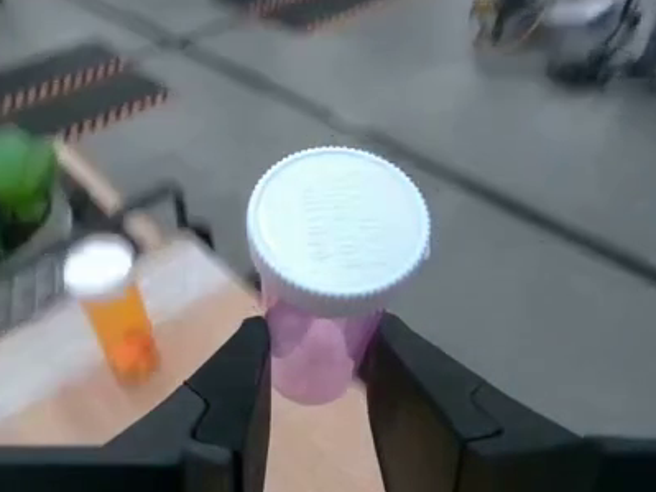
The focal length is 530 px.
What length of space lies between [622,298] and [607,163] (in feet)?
2.278

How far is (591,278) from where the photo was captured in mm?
1567

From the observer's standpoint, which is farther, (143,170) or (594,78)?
(594,78)

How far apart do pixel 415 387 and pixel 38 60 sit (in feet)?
9.956

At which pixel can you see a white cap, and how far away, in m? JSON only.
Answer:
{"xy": [334, 272], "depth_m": 0.076}

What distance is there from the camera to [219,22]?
2.976 meters

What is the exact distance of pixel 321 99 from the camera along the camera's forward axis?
7.598 feet

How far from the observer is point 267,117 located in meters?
2.170

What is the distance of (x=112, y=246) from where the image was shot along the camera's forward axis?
0.195 meters

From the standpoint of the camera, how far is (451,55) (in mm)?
2699

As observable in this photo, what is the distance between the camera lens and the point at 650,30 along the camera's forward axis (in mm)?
2836

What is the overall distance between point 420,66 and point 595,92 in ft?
2.484

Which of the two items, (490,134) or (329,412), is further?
(490,134)

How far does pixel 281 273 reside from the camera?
0.075 metres

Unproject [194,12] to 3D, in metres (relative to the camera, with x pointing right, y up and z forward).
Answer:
(-0.791, 1.380, 3.088)

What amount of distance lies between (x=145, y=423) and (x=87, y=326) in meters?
0.201

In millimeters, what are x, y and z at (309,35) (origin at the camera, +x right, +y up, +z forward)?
(-104, 1121, 2857)

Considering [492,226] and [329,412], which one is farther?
[492,226]
